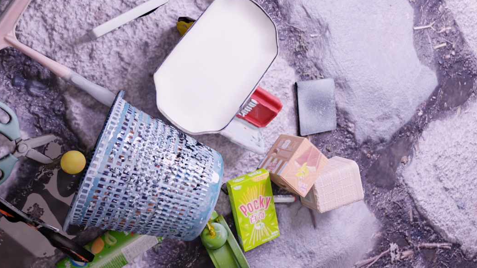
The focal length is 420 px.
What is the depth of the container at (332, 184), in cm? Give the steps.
Edges: (300, 196), (363, 196)
Physical size ≈ 13.7 cm
Size in the image = 363 − 300 = 63 px
Distance = focal length × physical size ÷ size in the image = 420 × 13.7 ÷ 63 = 91.3 cm
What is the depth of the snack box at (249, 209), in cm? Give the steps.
Edges: (246, 174), (262, 244)
Physical size ≈ 14.6 cm
Size in the image = √((262 − 246)² + (244 − 174)²) = 72 px
Distance = focal length × physical size ÷ size in the image = 420 × 14.6 ÷ 72 = 85.2 cm
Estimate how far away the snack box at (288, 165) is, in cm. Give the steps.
Edges: (270, 148), (316, 179)
Physical size ≈ 11.5 cm
Size in the image = √((316 − 270)² + (179 − 148)²) = 55 px
Distance = focal length × physical size ÷ size in the image = 420 × 11.5 ÷ 55 = 87.8 cm
